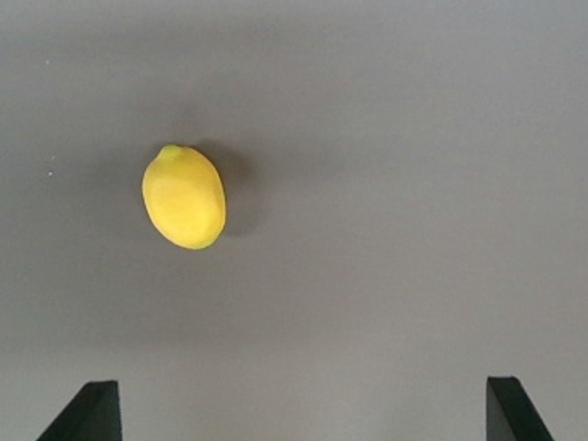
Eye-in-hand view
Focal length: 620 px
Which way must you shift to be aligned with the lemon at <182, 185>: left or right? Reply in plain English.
The side of the gripper that the lemon at <182, 185> is on is the left.
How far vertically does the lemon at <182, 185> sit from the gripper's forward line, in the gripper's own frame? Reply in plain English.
In the gripper frame, the vertical correction needed to align with the lemon at <182, 185> is 0.3 cm up.
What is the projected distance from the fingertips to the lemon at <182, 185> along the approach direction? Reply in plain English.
The approach-axis offset between the TCP and the lemon at <182, 185> is 33.5 cm.
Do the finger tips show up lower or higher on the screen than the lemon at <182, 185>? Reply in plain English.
In the camera image, the finger tips appear lower than the lemon at <182, 185>.
